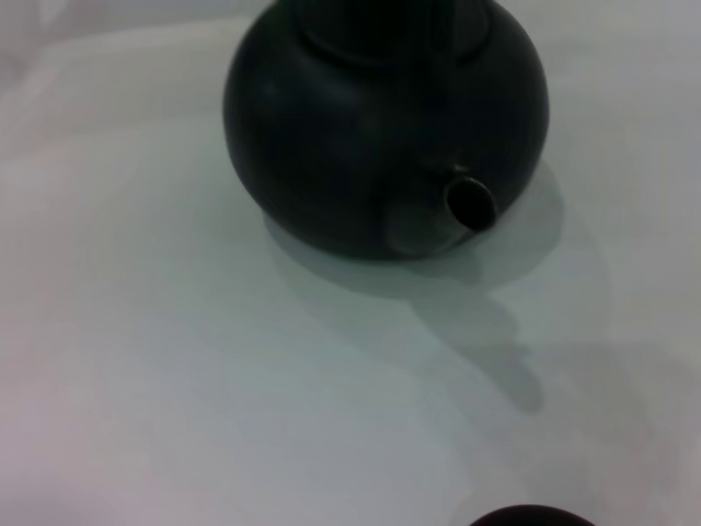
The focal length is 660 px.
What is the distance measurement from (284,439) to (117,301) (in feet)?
0.311

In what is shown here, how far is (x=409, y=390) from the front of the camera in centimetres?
25.0

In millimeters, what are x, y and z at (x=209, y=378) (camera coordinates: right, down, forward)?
(-56, 43, 252)

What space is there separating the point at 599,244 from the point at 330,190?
13.6 centimetres

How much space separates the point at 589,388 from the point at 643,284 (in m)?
0.063

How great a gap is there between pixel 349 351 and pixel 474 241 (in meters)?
0.083

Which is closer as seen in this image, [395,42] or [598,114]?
[395,42]

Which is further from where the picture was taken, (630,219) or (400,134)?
(630,219)

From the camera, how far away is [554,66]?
398 mm

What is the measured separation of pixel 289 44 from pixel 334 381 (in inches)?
4.98

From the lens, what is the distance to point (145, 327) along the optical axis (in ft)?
0.874

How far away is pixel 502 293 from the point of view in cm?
28.2

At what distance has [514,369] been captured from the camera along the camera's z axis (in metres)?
0.257

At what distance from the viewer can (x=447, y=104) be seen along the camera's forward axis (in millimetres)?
230

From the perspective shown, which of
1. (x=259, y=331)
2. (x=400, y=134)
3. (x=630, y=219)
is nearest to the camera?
(x=400, y=134)

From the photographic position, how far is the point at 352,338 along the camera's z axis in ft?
0.870

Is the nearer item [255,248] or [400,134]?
[400,134]

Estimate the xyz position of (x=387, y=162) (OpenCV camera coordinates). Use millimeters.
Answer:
(10, -35, 228)

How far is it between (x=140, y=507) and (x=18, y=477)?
0.044 m

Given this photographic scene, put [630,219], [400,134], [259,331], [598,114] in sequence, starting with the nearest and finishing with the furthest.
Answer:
[400,134] < [259,331] < [630,219] < [598,114]

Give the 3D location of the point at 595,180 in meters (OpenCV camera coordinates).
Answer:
(0.118, -0.042, 0.331)

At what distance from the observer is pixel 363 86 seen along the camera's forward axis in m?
0.230

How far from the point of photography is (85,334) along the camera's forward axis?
0.864 ft
